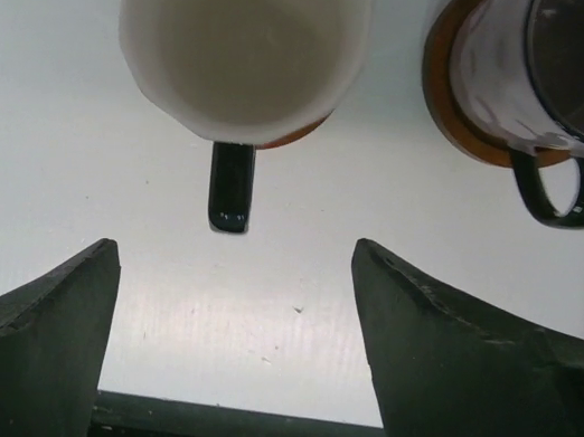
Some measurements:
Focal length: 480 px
> How far left/right must the TCP travel to sit in line with the brown disc at (486,148)? Use centimeters. Just the number. Count left as positive.
-13.7
> depth from camera for the brown disc at (486,148)
Use centimeters. Just the number.
26.6
